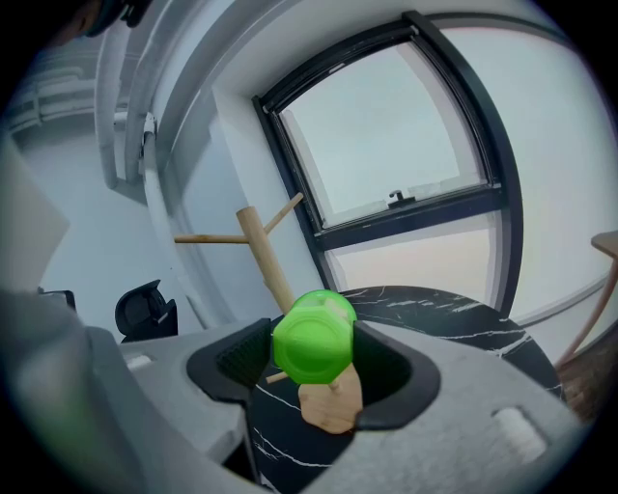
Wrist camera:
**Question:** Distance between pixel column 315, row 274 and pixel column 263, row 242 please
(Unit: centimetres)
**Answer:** 62.5

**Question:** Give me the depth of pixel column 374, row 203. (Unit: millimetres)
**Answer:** 638

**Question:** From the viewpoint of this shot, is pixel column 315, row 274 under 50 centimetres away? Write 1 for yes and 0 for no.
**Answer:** 0

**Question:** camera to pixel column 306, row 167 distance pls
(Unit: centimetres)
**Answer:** 71.0

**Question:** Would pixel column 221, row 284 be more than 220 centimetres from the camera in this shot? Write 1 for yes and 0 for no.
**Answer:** 0

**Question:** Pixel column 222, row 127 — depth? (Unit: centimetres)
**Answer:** 42.5

